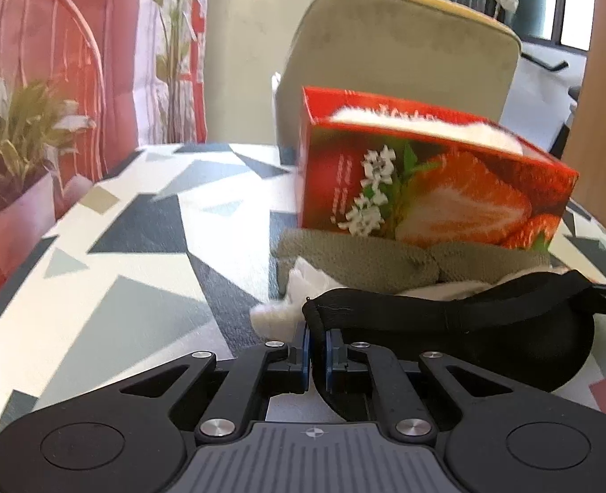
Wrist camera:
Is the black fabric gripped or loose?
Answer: Gripped
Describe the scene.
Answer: A black gripper holds the edge of a black piece of fabric over a table with a geometric pattern. Behind it are olive-grey and pale cloths and a red box printed with strawberries and white flowers. A beige chair back, a pink patterned curtain and a plant are in the background.
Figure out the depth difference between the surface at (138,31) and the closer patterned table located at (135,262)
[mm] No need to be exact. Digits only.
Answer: 164
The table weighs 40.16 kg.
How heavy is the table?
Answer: 40.16 kg
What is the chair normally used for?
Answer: Sitting on
